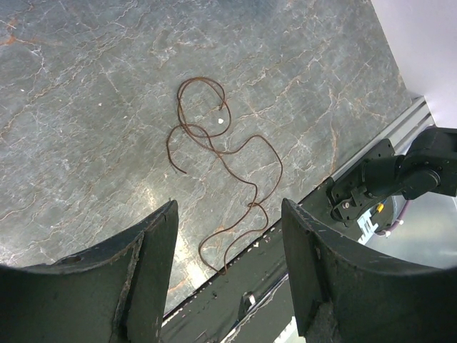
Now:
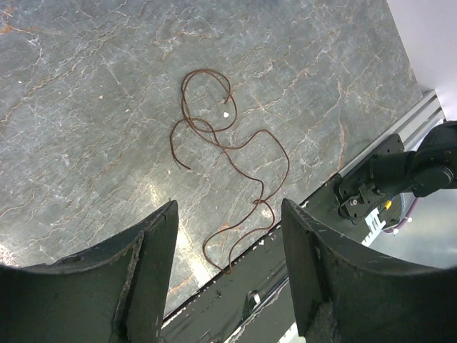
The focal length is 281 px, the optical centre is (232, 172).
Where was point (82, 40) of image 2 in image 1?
[82, 50]
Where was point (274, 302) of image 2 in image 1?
[269, 303]
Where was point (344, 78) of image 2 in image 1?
[335, 86]
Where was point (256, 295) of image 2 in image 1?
[251, 296]
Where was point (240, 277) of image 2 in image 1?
[235, 279]
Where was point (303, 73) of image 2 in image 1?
[295, 81]
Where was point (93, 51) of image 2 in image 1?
[92, 61]
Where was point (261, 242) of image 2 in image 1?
[256, 244]
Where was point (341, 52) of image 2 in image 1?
[332, 60]
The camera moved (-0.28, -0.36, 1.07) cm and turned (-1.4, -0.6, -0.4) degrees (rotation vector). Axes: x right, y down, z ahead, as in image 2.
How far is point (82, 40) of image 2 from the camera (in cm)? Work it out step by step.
In image 1: (82, 50)
Lens distortion: small
With the camera's turn undone = (82, 50) rotated by (1.4, 0.6, 0.4) degrees = (85, 41)
Disparity in x = 85 - 82 = 3 px, too small to triangulate
Estimated depth ≈ 26.1 cm
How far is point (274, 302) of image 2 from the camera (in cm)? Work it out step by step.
In image 1: (269, 303)
Lens distortion: small
With the camera's turn undone = (269, 303) rotated by (1.4, 0.6, 0.4) degrees = (271, 295)
Disparity in y = 295 - 302 = -7 px, too small to triangulate
Estimated depth ≈ 33.5 cm
